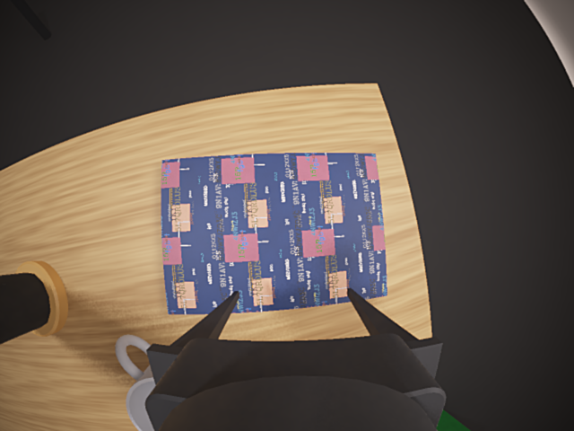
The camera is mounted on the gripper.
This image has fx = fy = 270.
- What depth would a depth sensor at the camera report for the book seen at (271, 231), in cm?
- about 24.7 cm
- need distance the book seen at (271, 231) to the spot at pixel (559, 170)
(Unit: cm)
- about 280.9 cm
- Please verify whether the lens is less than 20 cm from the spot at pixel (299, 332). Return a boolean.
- false
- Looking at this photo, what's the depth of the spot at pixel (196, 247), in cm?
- about 23.6 cm
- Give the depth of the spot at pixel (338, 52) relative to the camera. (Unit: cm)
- about 125.0 cm
